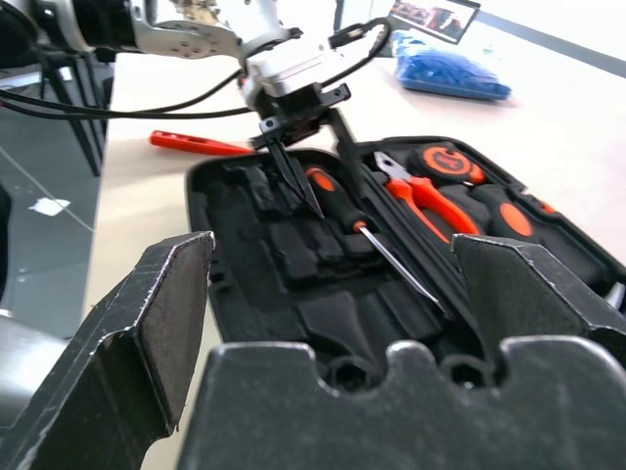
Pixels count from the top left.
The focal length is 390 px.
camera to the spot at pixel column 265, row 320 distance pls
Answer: 226 millimeters
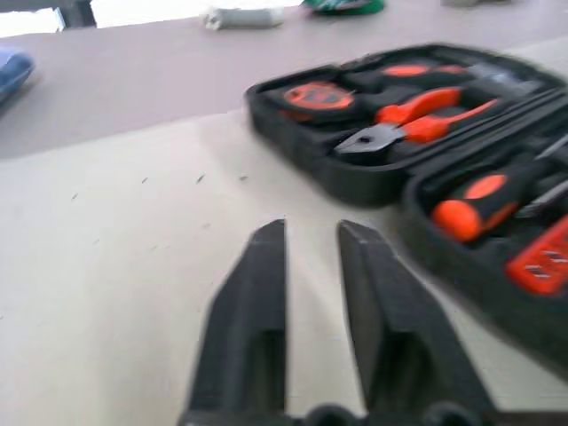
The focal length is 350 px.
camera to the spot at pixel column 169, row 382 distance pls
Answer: 124 millimeters
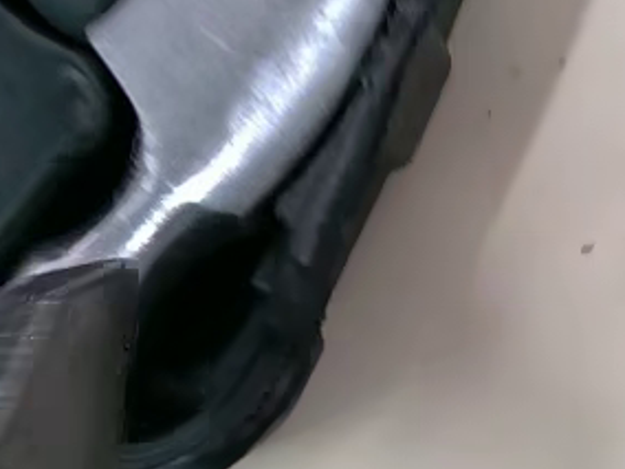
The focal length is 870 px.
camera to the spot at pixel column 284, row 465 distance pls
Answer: 125 millimeters
